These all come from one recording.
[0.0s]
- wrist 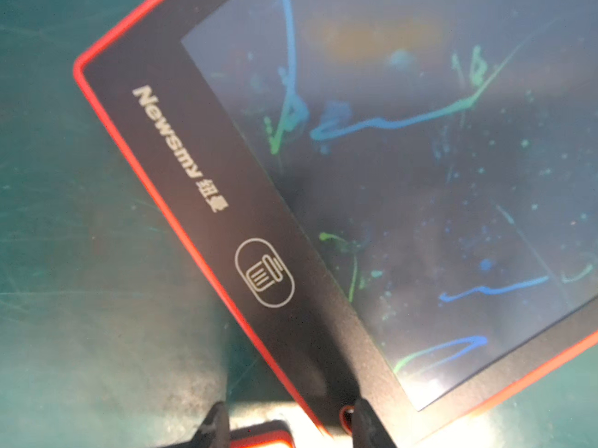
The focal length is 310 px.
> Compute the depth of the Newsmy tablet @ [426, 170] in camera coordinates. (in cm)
8.9 centimeters
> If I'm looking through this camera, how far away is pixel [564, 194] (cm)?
9.0 centimeters
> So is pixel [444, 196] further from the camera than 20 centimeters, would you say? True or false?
false
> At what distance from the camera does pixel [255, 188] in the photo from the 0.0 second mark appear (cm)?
8.8 centimeters
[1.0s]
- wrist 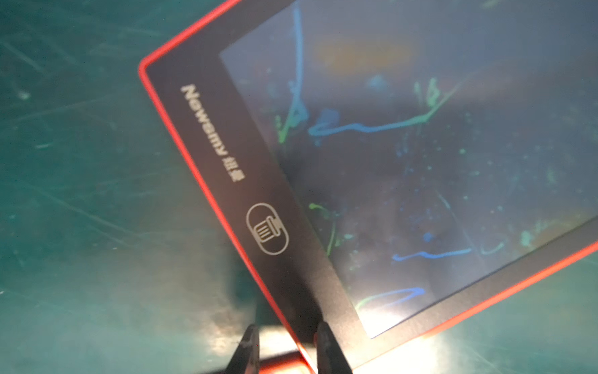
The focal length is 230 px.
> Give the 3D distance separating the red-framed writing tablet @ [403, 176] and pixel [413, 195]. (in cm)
0.8 centimeters
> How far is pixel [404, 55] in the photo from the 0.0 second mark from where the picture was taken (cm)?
8.5 centimeters
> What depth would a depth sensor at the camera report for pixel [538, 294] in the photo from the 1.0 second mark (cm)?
9.7 centimeters
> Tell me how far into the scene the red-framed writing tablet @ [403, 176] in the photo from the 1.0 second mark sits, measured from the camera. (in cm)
9.0 centimeters
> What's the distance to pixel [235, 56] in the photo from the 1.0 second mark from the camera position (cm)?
8.3 centimeters
